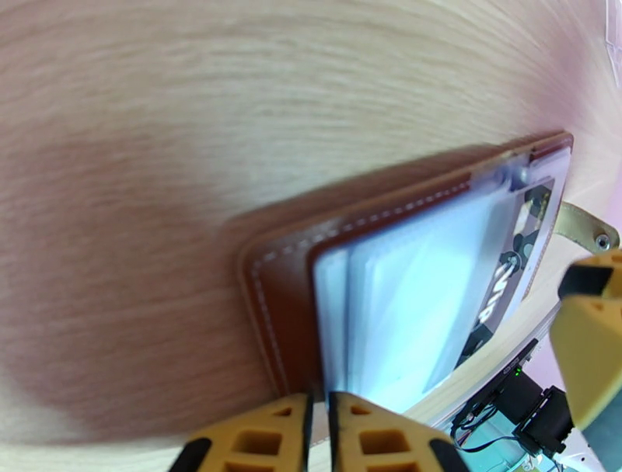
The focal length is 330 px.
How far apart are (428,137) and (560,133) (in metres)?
0.100

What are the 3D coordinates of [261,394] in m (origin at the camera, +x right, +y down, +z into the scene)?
(-0.014, 0.042, 0.083)

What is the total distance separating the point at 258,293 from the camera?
6.0 centimetres

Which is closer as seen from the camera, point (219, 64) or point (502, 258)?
point (219, 64)

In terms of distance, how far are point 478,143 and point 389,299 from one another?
0.048 meters

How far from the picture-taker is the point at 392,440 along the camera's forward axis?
0.069m

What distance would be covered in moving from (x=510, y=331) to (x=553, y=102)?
19.7 centimetres

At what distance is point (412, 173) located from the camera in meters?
0.069

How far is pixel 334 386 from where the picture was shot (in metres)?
0.086

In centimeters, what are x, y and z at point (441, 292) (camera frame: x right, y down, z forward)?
(3.7, 1.5, 9.0)

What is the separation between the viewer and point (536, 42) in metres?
0.070

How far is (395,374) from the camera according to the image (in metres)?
0.101

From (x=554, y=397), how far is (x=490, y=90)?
419 millimetres

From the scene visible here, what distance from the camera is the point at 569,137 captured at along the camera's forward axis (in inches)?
4.34

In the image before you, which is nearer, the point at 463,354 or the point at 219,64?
the point at 219,64

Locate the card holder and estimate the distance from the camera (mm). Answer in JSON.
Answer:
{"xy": [271, 294], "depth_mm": 61}

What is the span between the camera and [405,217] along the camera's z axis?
6.8 centimetres

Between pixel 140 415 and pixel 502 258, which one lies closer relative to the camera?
pixel 140 415
